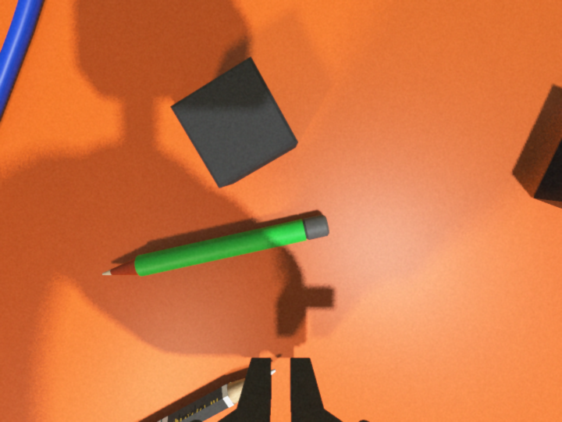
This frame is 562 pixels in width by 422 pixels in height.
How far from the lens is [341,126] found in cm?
12.9

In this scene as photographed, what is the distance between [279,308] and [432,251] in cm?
7.3

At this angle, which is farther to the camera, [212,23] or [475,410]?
[475,410]

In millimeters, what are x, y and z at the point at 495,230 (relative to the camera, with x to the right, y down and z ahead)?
(93, 9, 133)

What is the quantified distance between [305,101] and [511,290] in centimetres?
12.3

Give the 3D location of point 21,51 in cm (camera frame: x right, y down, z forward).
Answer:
(-10.4, -6.4, 12.3)

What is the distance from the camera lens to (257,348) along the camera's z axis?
0.143 m

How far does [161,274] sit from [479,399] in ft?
0.523

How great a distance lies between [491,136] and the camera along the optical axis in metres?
0.128

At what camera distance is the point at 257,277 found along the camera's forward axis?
0.138 meters

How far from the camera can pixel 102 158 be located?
132 millimetres

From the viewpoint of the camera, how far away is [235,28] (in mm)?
124

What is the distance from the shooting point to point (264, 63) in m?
0.126

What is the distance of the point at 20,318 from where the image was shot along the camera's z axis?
0.471ft

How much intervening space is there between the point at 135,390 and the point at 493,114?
7.98 inches

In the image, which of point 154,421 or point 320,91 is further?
point 154,421
